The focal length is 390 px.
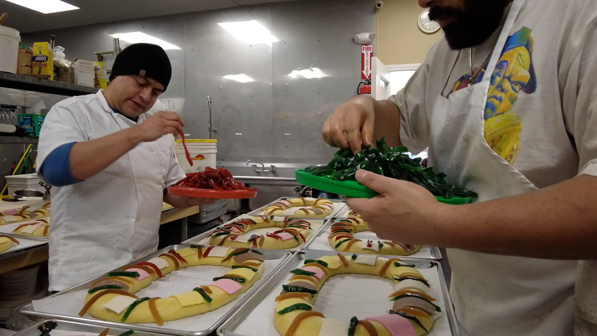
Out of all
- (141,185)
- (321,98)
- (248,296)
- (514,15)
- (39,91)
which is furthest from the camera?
(321,98)

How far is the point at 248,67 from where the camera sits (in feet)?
19.8

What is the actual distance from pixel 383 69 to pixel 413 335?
422 centimetres

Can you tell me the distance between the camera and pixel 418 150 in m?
1.74

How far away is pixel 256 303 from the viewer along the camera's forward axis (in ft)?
4.90

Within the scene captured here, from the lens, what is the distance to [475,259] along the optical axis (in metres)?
1.16

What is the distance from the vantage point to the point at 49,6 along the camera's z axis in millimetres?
5818

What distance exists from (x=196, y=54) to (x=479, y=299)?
5986 millimetres

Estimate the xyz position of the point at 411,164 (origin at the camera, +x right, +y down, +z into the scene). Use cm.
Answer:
(36, -1, 125)

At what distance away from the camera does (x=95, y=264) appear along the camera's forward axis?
1944 mm

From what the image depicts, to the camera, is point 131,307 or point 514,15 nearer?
point 514,15

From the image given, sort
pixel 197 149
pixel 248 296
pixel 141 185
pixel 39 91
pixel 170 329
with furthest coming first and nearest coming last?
pixel 197 149, pixel 39 91, pixel 141 185, pixel 248 296, pixel 170 329

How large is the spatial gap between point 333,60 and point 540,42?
4.84 m

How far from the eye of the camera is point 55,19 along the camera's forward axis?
6379 millimetres

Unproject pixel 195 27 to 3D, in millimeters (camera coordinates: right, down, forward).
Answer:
(-1675, -2295, 6232)

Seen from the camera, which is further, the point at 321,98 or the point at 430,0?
the point at 321,98

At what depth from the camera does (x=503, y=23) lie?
1130 millimetres

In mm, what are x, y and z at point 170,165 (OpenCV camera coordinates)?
(-808, -16, 2415)

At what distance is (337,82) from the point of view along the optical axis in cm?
561

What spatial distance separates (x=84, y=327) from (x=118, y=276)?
1.19ft

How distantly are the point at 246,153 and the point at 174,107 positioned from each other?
5.05 ft

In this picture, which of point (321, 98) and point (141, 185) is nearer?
point (141, 185)

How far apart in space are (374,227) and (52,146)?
61.1 inches
